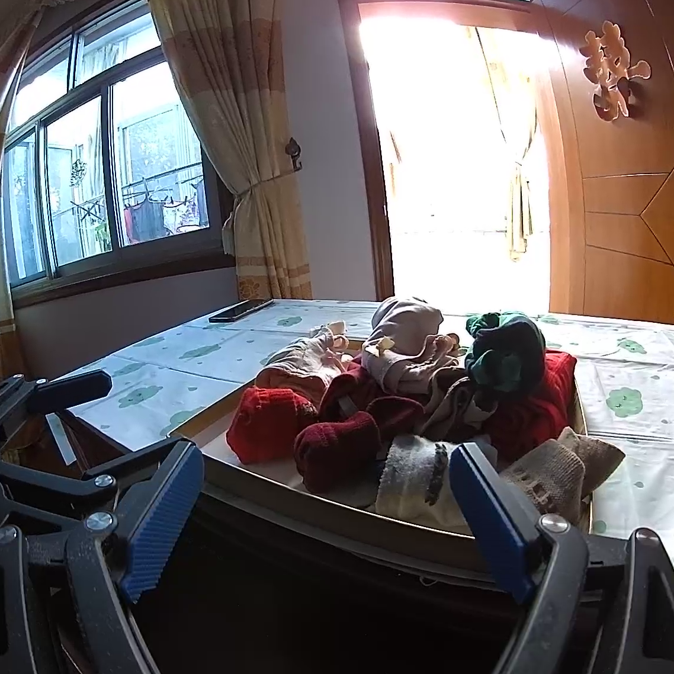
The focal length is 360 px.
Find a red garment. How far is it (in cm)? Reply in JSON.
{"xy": [269, 420], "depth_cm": 27.7}
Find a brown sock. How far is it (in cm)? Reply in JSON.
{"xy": [549, 473], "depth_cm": 15.3}
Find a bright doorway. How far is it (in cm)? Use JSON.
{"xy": [453, 91], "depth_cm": 184.5}
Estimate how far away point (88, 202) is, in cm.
137.3
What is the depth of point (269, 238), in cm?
120.1
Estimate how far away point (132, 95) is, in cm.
114.6
